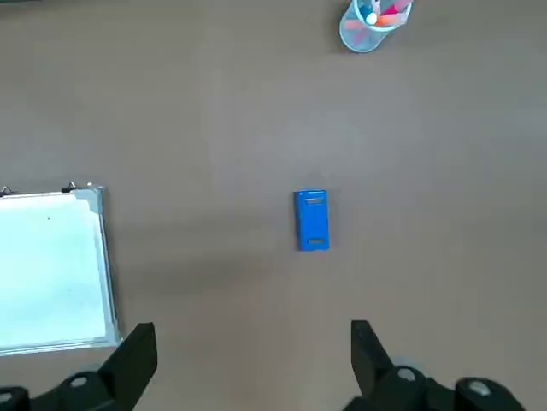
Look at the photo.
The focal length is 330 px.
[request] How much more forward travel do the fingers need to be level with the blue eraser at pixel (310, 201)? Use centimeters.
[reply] 43.2 cm
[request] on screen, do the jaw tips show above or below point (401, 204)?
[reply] below
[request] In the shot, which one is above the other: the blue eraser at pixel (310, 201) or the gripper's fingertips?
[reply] the blue eraser at pixel (310, 201)
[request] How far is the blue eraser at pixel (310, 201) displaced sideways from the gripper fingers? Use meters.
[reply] 0.070 m right
